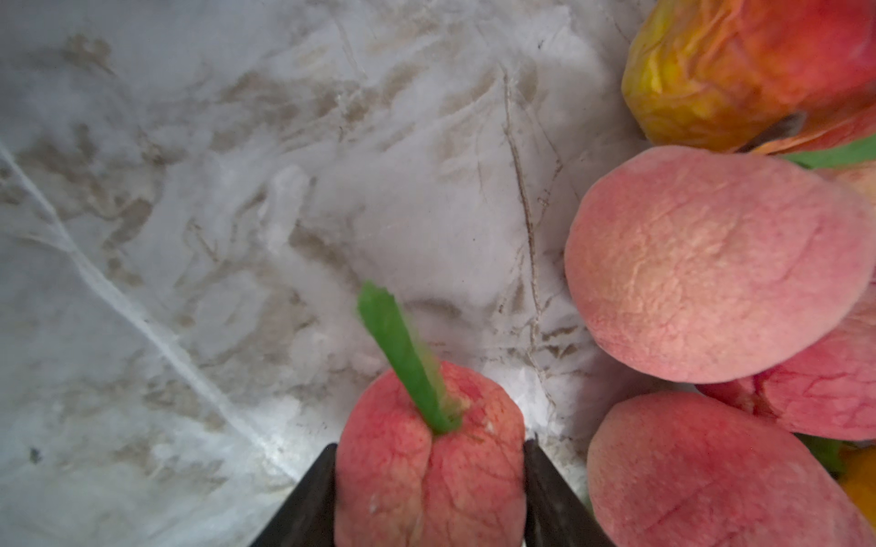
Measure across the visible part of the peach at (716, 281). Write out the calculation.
Real size ≈ 5.7 cm
Endpoints: (705, 382), (732, 155)
Size in pixels = √((732 - 705)² + (382 - 155)²) = 229 px
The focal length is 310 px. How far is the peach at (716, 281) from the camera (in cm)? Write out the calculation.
Distance from the camera = focal length × real size / size in pixels = 310 × 5.7 / 229 = 7.7 cm
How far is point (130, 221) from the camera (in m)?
0.10
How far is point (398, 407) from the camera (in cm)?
8.1
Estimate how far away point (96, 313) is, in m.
0.10
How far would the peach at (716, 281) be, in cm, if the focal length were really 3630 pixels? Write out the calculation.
Distance from the camera = focal length × real size / size in pixels = 3630 × 5.7 / 229 = 90.4 cm
